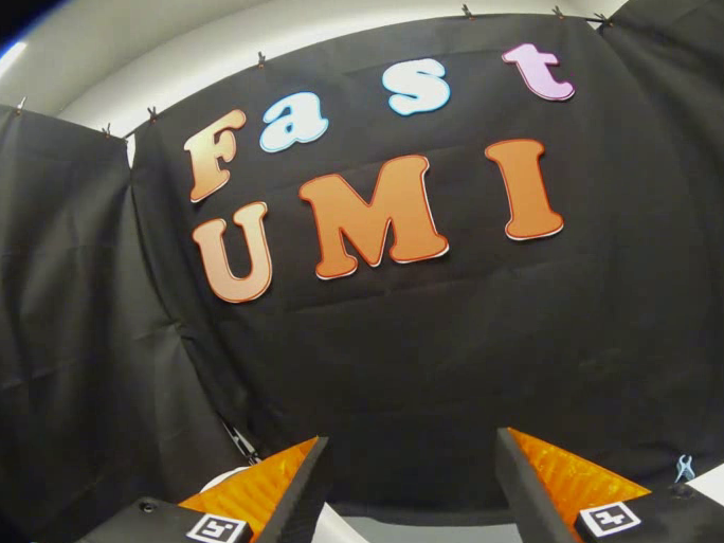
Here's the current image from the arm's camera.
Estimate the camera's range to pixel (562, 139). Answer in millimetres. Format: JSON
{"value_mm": 854}
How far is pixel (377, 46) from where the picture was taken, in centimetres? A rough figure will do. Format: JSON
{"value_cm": 101}
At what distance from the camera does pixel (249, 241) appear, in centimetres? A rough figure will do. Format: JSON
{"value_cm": 109}
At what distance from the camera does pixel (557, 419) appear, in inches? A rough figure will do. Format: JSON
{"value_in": 33}
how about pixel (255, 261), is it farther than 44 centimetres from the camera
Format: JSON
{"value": true}
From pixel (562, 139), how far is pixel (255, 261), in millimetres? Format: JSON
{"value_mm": 1055}
